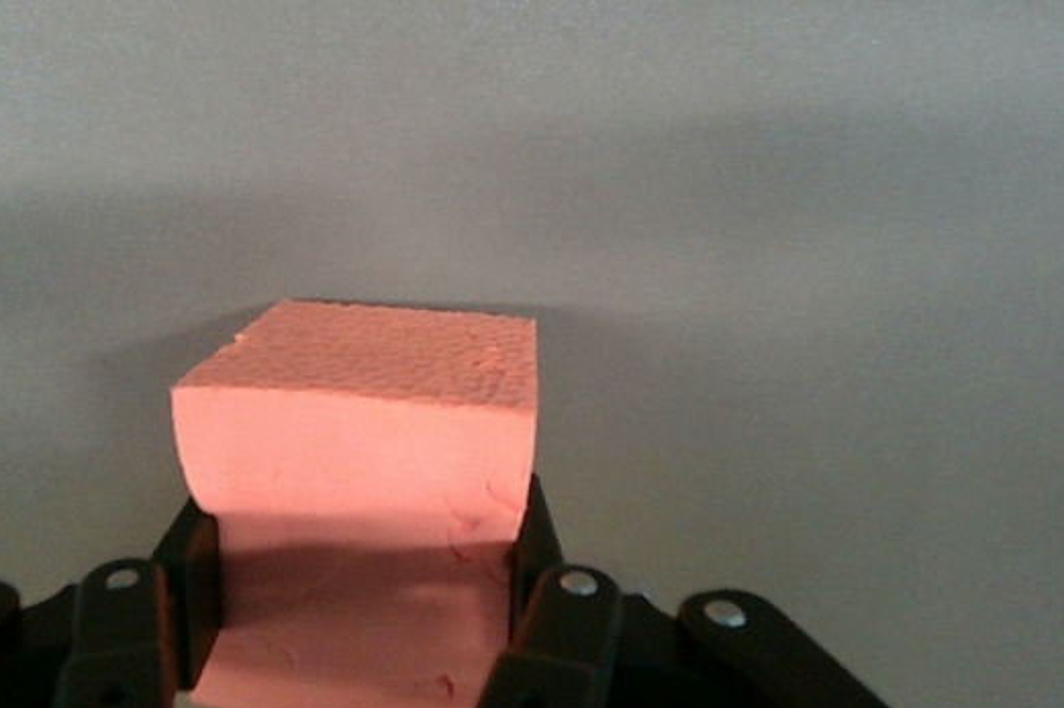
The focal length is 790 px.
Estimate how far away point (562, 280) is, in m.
0.193
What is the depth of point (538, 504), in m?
0.142
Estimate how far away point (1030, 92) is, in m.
0.196
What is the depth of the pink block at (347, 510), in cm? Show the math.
True span ≈ 5.4 cm
Edges: (207, 510), (523, 510)
Apparent span = 523 - 207 = 316 px
Distance = focal length * true span / apparent span = 790 * 5.4 / 316 = 13.5 cm
